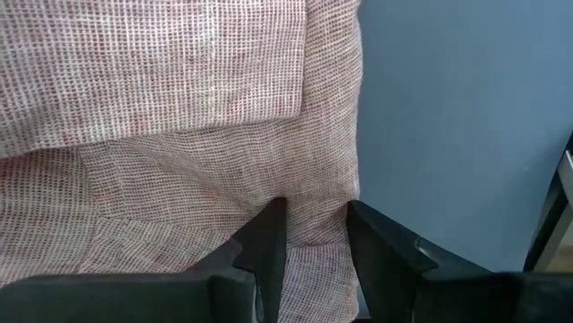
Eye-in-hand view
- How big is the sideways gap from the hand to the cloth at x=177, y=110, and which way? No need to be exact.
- left by 43 millimetres
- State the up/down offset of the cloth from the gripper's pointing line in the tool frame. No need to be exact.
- up by 41 millimetres
